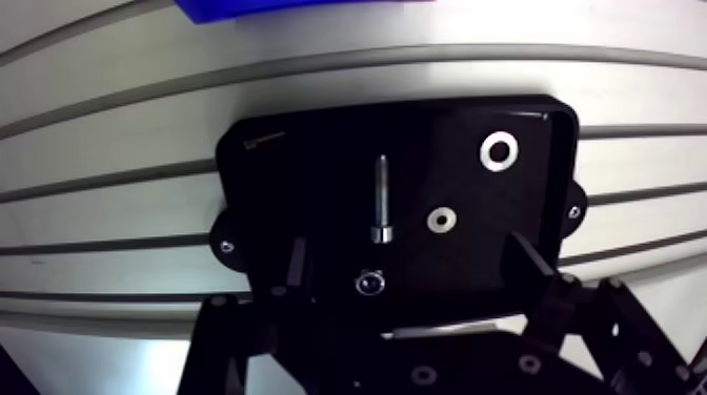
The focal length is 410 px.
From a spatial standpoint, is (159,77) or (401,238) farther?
(401,238)

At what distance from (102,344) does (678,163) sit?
0.487m

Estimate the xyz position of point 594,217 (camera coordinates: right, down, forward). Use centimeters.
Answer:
(18.2, 1.2, 24.4)

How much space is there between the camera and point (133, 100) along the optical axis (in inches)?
8.37

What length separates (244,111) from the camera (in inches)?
8.39

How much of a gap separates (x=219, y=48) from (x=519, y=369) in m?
0.196

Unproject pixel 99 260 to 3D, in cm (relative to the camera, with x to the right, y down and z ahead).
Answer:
(-18.0, 4.4, 26.4)

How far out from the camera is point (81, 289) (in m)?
0.279

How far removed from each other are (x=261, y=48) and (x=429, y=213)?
0.437ft

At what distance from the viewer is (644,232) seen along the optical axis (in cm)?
25.0

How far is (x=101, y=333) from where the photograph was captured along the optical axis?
0.287m

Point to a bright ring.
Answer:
(368,281)

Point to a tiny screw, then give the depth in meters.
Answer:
[264,137], 0.207 meters

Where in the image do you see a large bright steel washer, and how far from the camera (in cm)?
(499,152), 21.6 cm

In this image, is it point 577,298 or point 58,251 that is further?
point 58,251

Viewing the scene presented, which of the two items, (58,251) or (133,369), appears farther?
(133,369)

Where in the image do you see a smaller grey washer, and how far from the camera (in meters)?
(442, 219), 0.236 meters

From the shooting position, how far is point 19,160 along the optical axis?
224 millimetres

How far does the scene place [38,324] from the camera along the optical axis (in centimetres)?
29.4

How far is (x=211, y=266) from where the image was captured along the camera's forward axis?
26.3 centimetres

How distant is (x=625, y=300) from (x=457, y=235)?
0.137 m
